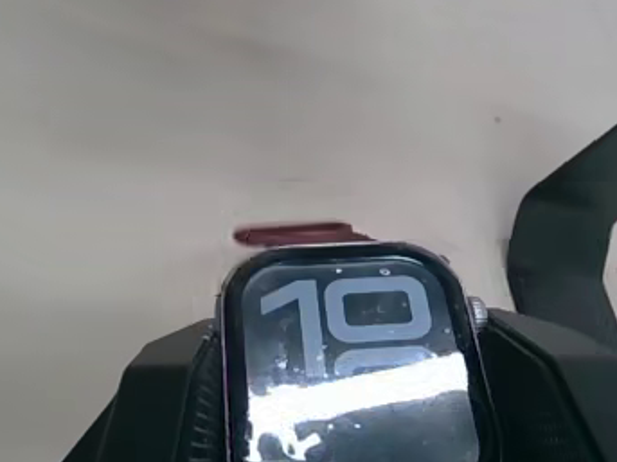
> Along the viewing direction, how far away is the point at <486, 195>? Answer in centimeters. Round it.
29 cm or so.
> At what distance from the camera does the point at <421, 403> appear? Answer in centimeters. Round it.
About 9 cm.
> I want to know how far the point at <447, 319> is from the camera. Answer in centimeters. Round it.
I'd say 10 cm.
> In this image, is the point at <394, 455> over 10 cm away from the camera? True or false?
false
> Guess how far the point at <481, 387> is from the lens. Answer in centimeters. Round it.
9 cm.
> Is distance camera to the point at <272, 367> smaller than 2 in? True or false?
false
